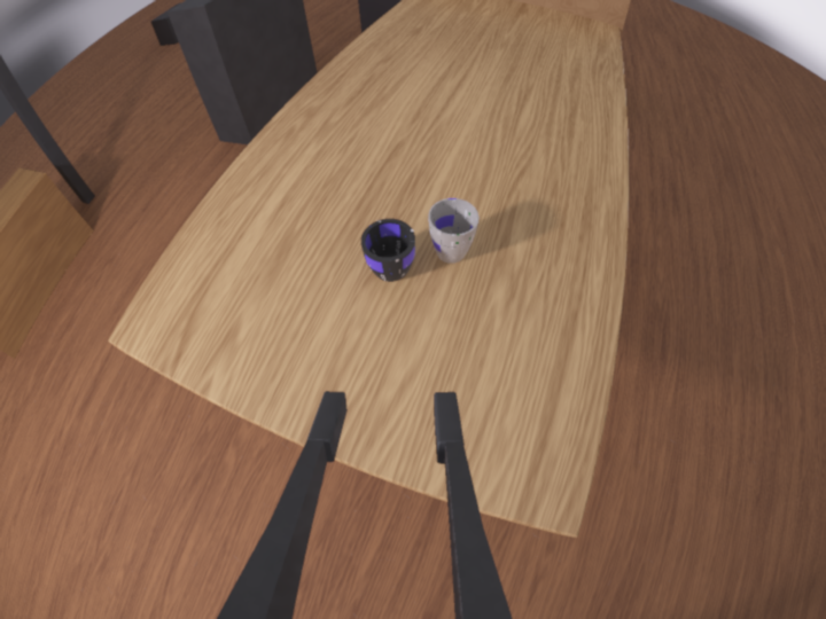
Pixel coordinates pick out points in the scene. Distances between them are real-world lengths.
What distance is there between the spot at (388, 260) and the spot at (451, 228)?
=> around 10.4 centimetres
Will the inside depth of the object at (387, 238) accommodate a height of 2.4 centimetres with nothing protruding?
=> yes
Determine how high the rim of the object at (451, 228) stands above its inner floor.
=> around 6.2 centimetres
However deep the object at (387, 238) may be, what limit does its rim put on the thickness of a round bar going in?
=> around 4.9 centimetres
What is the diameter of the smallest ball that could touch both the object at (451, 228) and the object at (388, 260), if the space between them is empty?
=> around 1.8 centimetres
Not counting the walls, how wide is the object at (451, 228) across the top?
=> around 5.1 centimetres
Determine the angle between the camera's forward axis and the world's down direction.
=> around 29 deg
